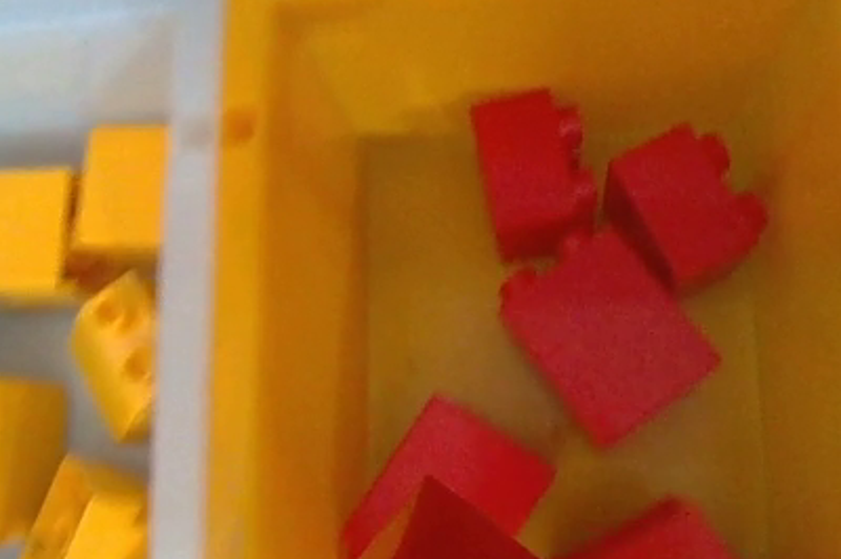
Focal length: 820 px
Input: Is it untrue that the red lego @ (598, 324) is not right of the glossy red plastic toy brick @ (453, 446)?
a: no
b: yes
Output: b
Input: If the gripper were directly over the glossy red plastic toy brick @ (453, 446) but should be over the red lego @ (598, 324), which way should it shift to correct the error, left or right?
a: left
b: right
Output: b
